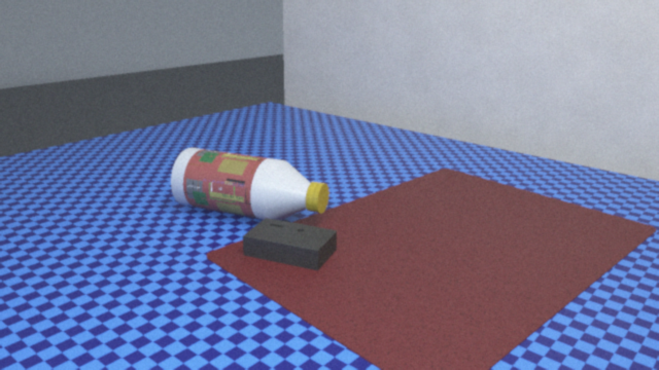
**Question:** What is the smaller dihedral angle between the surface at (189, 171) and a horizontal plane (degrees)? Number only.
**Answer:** 56

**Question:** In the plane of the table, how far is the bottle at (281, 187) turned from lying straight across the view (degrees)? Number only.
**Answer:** 23

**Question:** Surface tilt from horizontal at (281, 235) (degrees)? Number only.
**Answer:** 0

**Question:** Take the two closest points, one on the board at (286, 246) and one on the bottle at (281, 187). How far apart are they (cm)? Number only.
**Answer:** 1.3

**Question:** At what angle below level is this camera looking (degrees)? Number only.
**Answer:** 20

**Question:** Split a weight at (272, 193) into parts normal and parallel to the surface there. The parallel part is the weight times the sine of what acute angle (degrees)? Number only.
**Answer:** 76

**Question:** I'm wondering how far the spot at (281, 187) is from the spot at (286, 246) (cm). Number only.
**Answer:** 7.9

